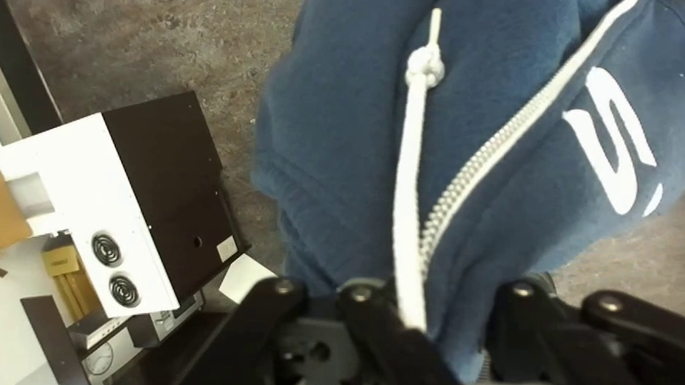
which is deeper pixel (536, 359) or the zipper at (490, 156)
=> The zipper at (490, 156).
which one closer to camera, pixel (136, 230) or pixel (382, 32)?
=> Pixel (382, 32).
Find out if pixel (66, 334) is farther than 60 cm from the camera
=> Yes.
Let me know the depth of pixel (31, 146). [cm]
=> 149.9 cm.
